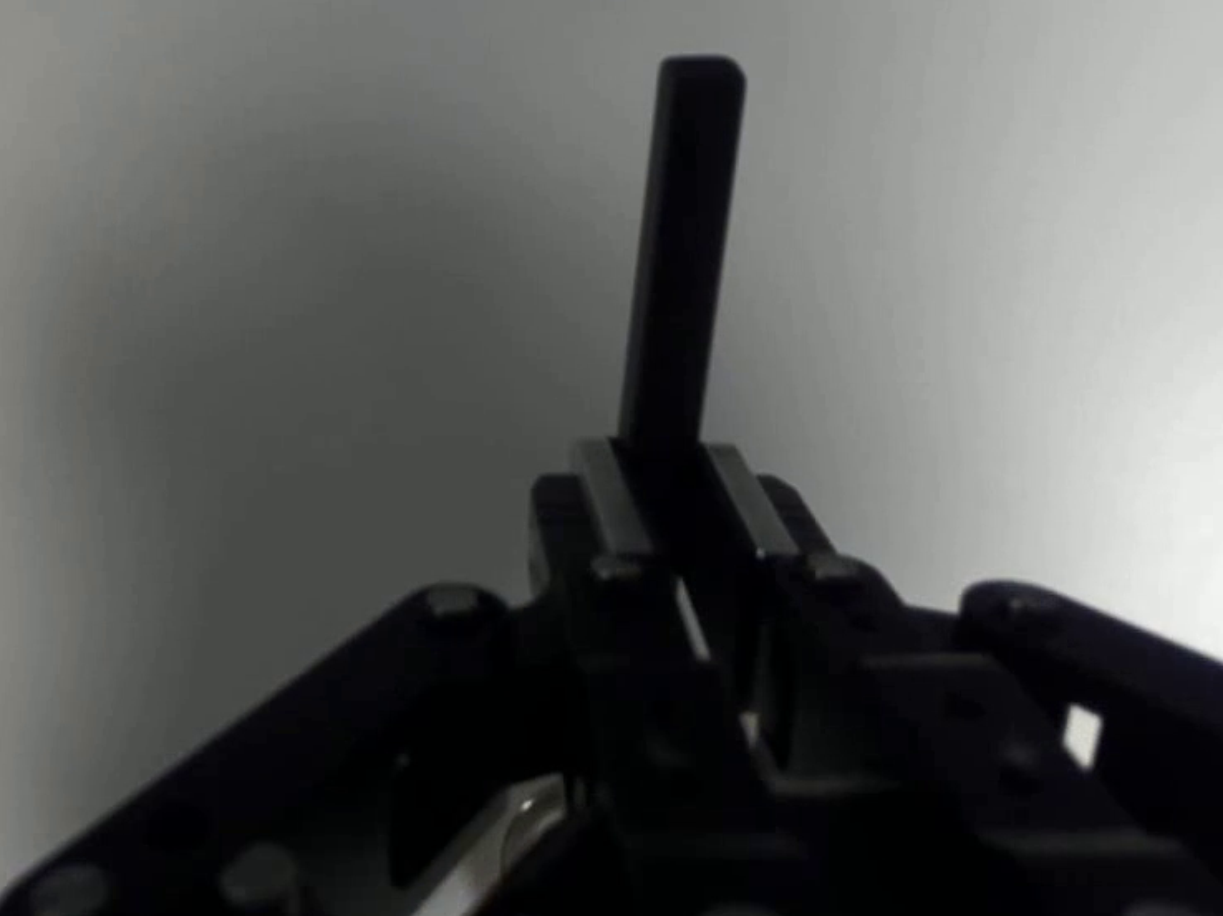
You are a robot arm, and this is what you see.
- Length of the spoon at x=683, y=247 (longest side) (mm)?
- 55 mm end to end.
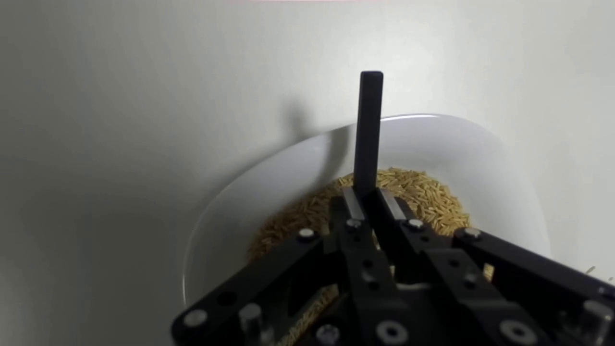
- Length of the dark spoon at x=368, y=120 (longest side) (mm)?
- 57 mm end to end.
